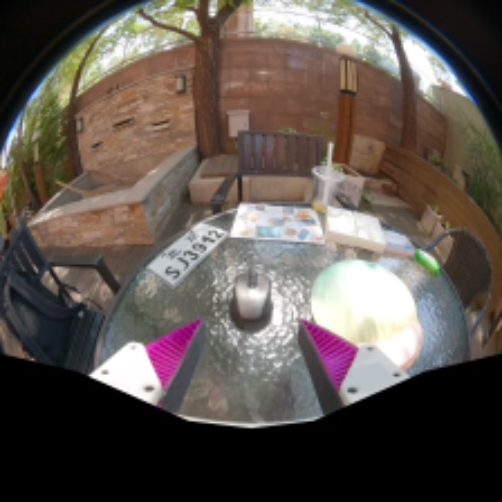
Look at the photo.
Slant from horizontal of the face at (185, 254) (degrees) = 1
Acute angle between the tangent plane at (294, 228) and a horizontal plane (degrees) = 2
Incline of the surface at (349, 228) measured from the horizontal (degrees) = 2
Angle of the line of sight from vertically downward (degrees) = 49
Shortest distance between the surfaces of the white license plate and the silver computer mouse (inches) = 3.9
